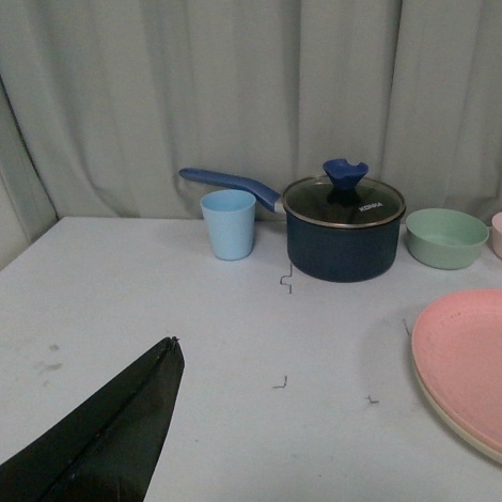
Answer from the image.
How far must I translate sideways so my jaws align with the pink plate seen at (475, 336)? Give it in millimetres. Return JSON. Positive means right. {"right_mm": 176}
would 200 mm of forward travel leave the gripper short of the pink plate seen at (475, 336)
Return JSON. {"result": true}
